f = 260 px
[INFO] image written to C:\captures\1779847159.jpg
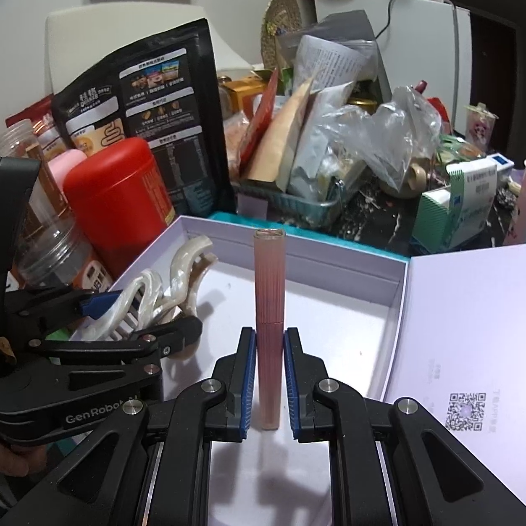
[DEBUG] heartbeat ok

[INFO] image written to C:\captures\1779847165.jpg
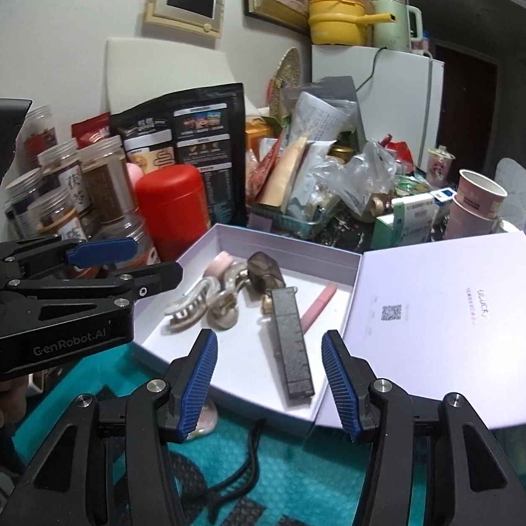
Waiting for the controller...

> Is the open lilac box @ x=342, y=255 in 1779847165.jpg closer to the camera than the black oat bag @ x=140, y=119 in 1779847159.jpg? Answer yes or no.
no
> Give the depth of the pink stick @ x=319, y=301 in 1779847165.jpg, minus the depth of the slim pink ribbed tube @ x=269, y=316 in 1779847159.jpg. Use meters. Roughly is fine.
0.21
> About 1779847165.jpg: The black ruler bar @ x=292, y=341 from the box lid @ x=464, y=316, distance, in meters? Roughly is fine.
0.16
